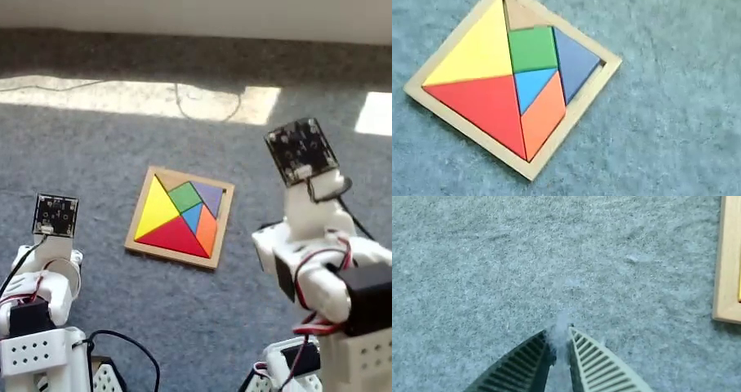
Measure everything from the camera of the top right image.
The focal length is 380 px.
- Tell me the width of the tray near x=471, y=128 in the real world. I need it in mm.
- 119 mm, roughly.
